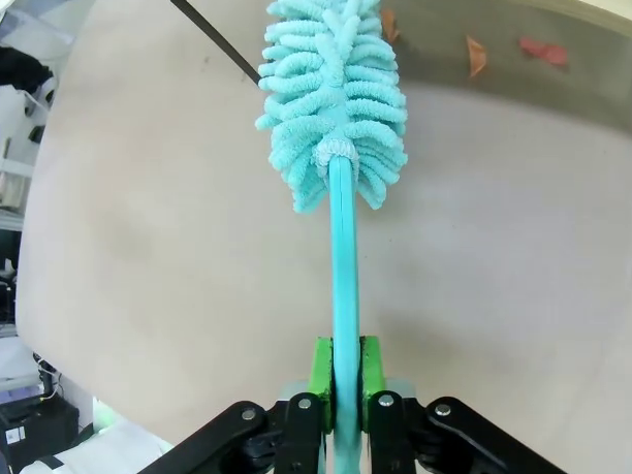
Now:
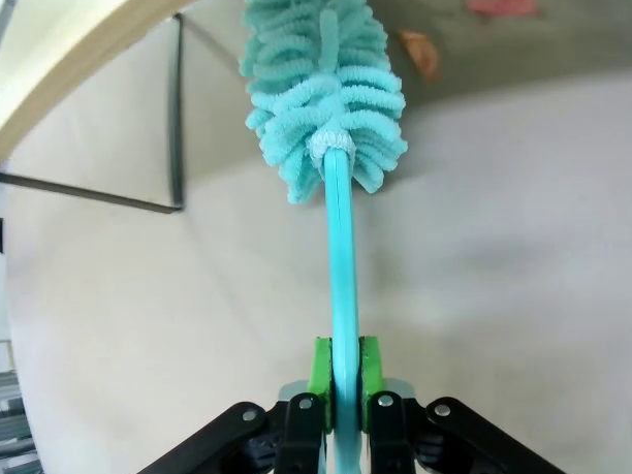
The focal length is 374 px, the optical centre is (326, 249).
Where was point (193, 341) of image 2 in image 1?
[234, 185]
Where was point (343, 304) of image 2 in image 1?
moved
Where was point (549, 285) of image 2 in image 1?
[499, 231]
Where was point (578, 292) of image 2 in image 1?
[517, 245]
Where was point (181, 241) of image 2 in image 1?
[255, 111]
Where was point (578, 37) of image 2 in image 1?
[584, 94]
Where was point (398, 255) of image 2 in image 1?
[410, 174]
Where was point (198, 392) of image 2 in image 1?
[221, 225]
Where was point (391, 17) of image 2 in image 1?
[466, 27]
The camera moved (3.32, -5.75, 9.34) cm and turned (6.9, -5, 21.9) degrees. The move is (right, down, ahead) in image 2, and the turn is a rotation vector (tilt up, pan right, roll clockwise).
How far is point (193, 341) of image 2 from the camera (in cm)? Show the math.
Match in image 1: (234, 185)
Lens distortion: too large to triangulate
Depth ≈ 26.2 cm
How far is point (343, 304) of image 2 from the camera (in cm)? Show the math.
Match in image 1: it moved, so can't triangulate
Depth ≈ 13.1 cm
